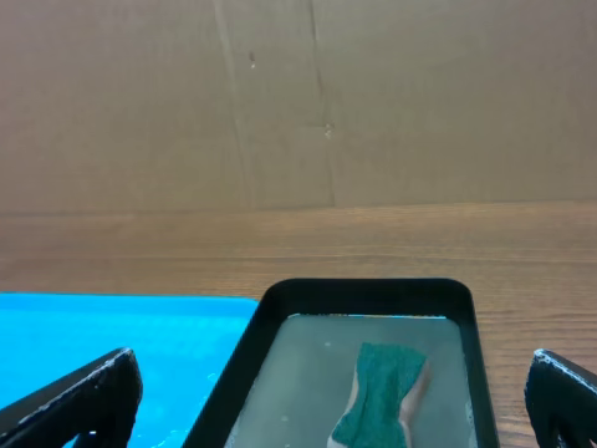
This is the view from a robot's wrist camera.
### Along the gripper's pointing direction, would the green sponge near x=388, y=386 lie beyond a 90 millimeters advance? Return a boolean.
true

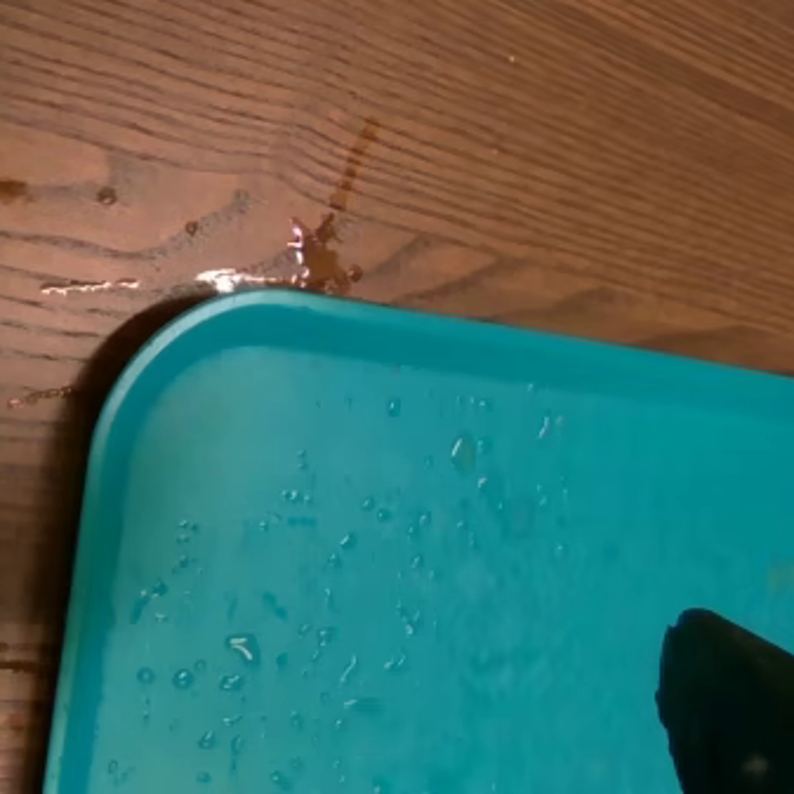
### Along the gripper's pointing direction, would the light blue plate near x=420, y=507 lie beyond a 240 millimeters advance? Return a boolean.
false

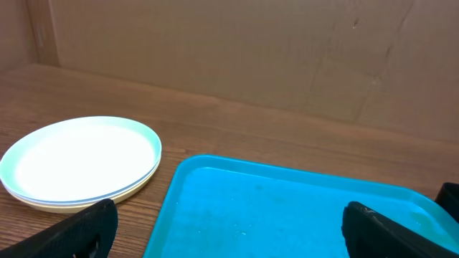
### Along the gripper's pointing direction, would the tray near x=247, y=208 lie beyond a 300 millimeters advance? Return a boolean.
false

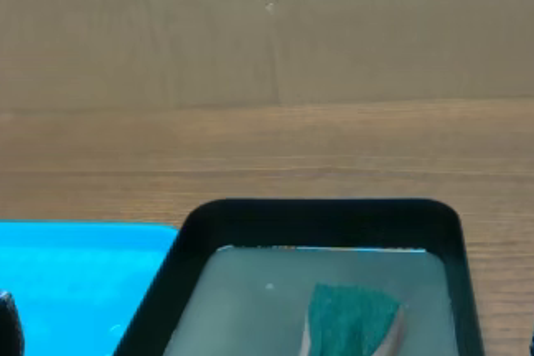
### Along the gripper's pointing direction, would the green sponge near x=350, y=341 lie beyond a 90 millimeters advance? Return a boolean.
true

